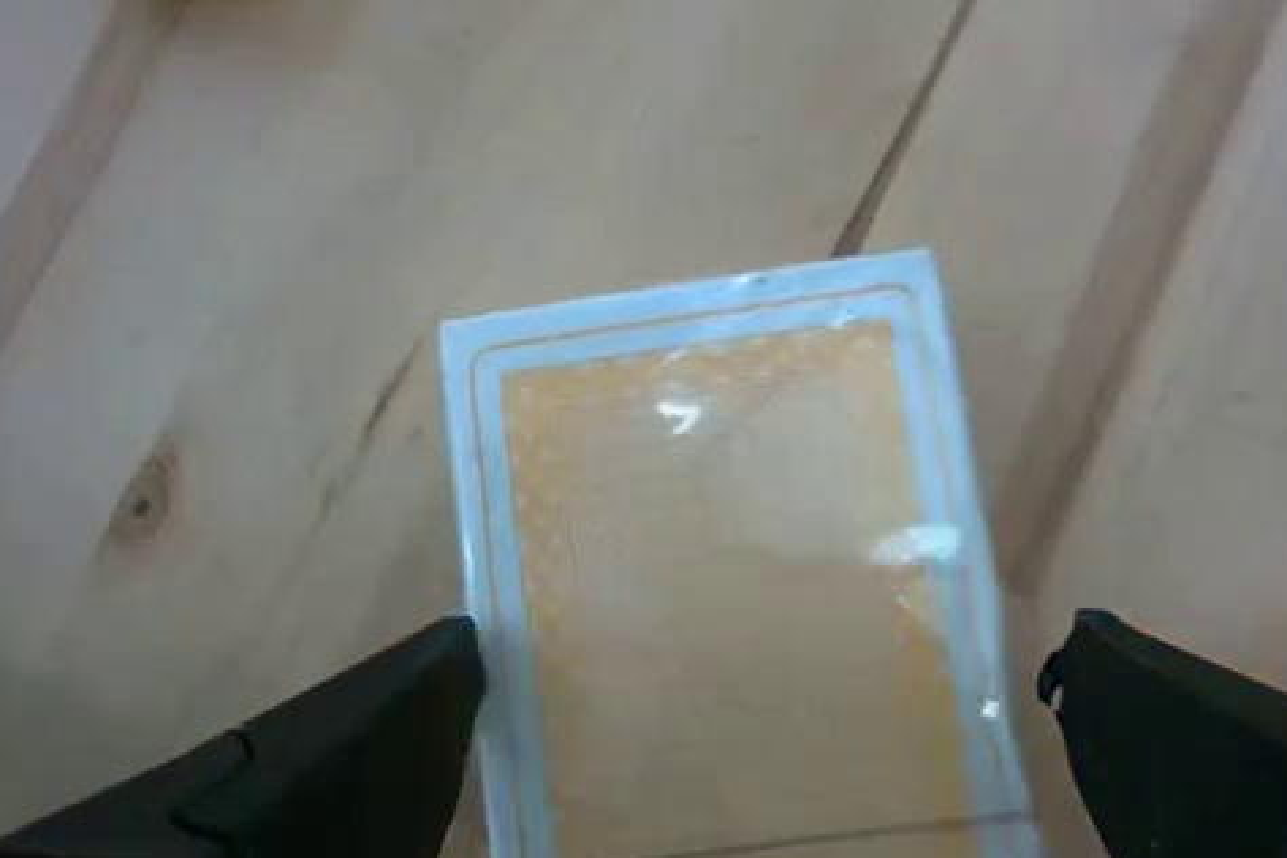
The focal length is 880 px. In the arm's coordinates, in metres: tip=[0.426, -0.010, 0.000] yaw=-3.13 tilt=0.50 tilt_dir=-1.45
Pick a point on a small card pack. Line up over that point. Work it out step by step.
Small card pack: at (739, 612)
Spot straight below the gripper: (762, 650)
Offset right in the picture ≈ -0.003 m
Offset up in the picture ≈ 0.005 m
Picture right, in the arm's axes = (cos(yaw), sin(yaw)) = (cos(-3.13), sin(-3.13)) = (-1.000, -0.012)
Picture up, in the arm's axes = (-sin(yaw), cos(yaw)) = (0.012, -1.000)
Move = offset right × picture right + offset up × picture up = -0.003 × (-1.000, -0.012) + 0.005 × (0.012, -1.000) = (0.003, -0.005) m
Goal = tip + move = (0.426, -0.010) + (0.003, -0.005) = (0.429, -0.015) m
Distance to move = √(0.003² + (-0.005)²) = 0.006 m
Lined up to begin with (within 0.02 m)? 0.006 < 0.02, so yes
